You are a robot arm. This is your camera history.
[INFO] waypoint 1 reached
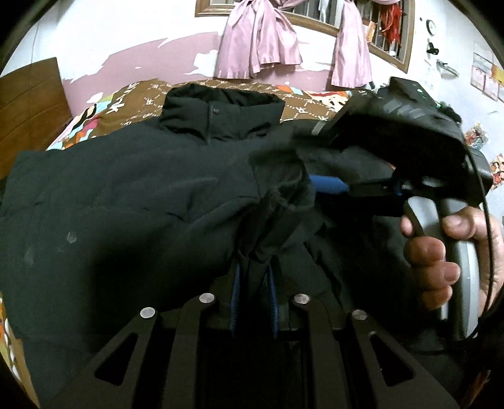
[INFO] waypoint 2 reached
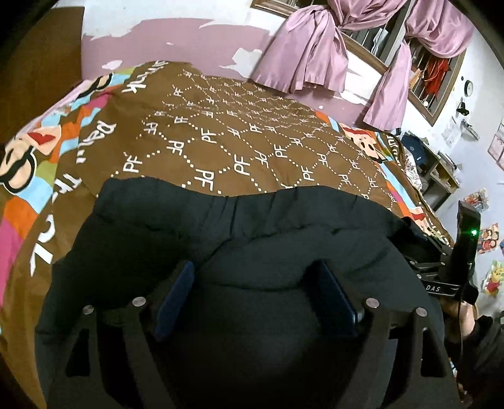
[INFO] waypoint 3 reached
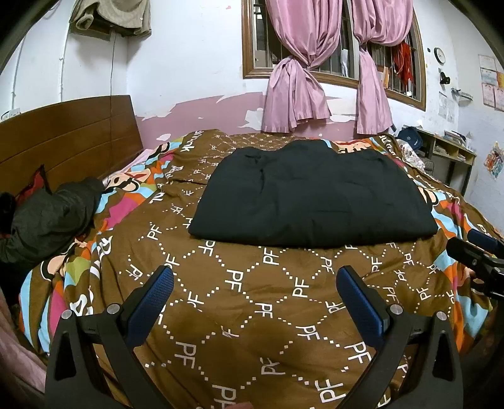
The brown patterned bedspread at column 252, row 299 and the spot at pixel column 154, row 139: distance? Estimated: 147.0 centimeters.
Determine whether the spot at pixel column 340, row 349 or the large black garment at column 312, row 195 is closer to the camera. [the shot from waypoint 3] The spot at pixel column 340, row 349 is in front.
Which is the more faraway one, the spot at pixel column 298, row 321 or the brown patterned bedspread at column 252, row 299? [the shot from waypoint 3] The brown patterned bedspread at column 252, row 299, it's more distant.
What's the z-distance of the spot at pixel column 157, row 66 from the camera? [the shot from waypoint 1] It's about 74.7 centimeters away.
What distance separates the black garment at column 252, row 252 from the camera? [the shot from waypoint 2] 13.3 centimeters.
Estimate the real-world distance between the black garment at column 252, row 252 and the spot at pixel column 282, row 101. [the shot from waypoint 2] I'd say 81.4 centimeters.
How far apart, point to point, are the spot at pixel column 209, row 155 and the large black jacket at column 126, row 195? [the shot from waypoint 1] Estimated: 12.9 centimeters.
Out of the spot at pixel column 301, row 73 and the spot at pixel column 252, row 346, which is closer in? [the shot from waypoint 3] The spot at pixel column 252, row 346 is closer.
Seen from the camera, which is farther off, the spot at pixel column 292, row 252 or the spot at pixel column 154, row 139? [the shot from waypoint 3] Looks like the spot at pixel column 154, row 139.
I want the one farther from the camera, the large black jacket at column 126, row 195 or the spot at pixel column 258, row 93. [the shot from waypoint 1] It would be the spot at pixel column 258, row 93.
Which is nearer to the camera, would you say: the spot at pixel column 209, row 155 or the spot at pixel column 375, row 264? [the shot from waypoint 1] The spot at pixel column 375, row 264 is nearer.
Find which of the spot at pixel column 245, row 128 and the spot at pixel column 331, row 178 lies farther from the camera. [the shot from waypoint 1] My answer is the spot at pixel column 245, row 128.
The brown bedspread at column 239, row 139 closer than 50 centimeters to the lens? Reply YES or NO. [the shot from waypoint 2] YES.
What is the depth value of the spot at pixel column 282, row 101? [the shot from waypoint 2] 75.0 centimeters from the camera.
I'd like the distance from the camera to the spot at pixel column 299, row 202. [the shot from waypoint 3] Depth: 30.7 centimeters.
